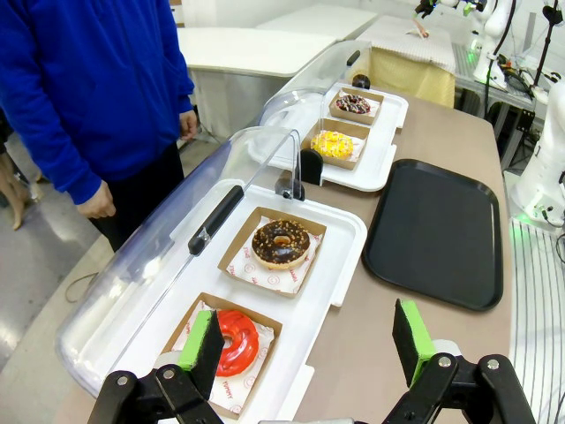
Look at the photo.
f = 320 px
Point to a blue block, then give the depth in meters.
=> not visible
Estimate the real-world distance between pixel (421, 241) and the shallow cardboard tray near (265, 323). (in meters) Round it. Digits only.
=> 0.32
So how far away from us is pixel (350, 22) in this picture? (in meters) Round it. Digits only.
=> 1.72
Find the real distance, not the image one, between pixel (402, 377) and the black tray near (437, 229). (in meters) Round it. Digits only.
=> 0.30
How far off is the white display tray near (340, 264) from whoever took this picture? (in meters) Round it. Digits only.
=> 0.51
